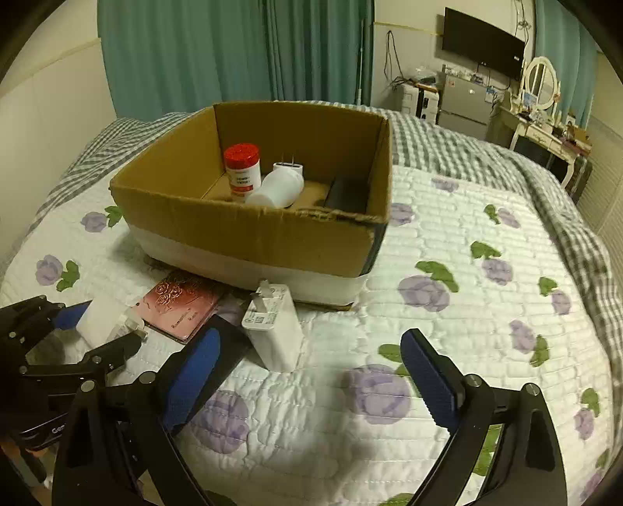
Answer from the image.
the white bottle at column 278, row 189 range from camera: 23.3 cm.
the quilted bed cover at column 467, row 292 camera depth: 19.9 cm.
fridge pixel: column 463, row 101
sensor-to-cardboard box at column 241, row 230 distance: 13.4 cm.
